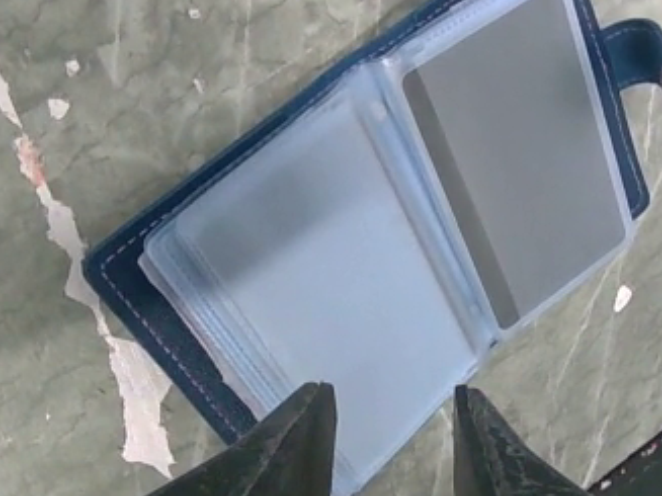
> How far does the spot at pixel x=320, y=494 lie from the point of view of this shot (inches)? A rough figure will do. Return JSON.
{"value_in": 5}
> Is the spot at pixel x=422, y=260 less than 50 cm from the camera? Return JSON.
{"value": true}
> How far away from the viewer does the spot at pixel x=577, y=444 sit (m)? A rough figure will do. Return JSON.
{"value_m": 0.29}
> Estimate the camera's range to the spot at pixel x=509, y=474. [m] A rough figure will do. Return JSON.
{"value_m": 0.10}
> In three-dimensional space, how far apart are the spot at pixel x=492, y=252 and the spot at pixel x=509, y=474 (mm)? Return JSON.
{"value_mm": 133}
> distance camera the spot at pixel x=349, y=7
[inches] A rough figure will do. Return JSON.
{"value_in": 8}
